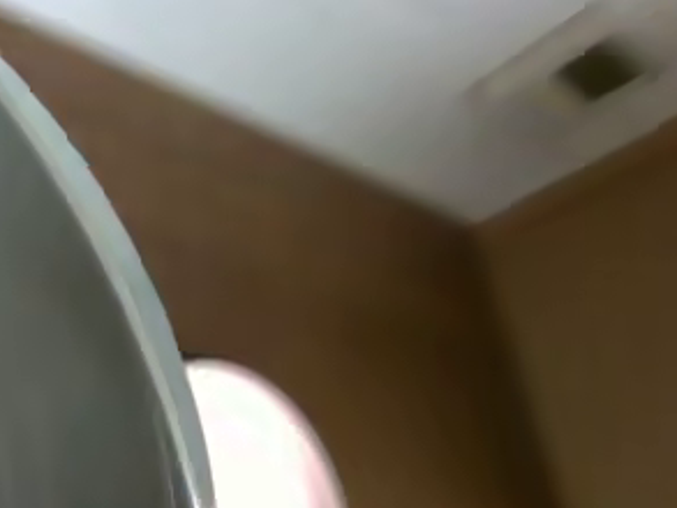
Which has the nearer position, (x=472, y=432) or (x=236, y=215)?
(x=236, y=215)

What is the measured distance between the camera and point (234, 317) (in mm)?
522

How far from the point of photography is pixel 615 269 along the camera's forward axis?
0.829m

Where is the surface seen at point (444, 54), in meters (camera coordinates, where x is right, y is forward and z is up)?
(0.084, 0.649, 0.164)

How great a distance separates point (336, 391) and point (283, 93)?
25.3cm

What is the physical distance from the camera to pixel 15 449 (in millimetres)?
119

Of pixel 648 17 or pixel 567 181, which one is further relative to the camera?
pixel 567 181

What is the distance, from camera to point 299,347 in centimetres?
56.1

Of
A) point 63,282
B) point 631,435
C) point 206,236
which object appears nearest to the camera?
point 63,282

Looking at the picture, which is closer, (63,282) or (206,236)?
(63,282)

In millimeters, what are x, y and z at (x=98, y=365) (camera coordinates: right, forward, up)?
(-35, 106, -17)

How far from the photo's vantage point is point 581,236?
860mm

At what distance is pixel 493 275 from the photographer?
0.861m

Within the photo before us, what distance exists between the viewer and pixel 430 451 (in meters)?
0.630

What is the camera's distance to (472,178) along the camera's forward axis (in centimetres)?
83.7

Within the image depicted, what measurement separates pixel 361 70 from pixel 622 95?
0.276 m

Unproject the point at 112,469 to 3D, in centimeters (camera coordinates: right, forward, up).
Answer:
(-3.4, 10.9, -3.3)

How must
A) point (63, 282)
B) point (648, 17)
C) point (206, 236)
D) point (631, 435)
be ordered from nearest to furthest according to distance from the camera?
point (63, 282)
point (206, 236)
point (648, 17)
point (631, 435)

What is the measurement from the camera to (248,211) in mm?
586

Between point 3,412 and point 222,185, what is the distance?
0.468m

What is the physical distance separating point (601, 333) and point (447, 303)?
0.576 ft

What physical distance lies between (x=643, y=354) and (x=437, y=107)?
0.319 m

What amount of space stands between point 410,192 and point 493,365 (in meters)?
0.194
